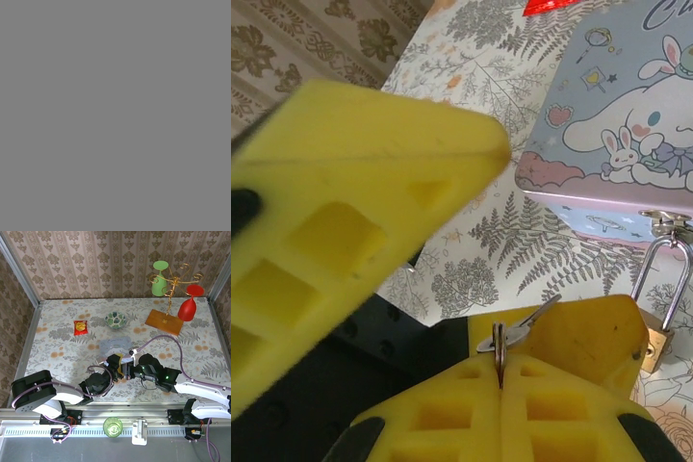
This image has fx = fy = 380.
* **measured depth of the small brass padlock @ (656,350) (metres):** 0.184
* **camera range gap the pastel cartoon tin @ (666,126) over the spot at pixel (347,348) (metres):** 0.052
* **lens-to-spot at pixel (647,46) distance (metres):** 0.189
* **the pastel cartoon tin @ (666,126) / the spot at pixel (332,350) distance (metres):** 0.165
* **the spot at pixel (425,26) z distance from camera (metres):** 0.576
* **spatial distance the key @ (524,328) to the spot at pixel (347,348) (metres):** 0.052
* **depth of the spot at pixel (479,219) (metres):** 0.332
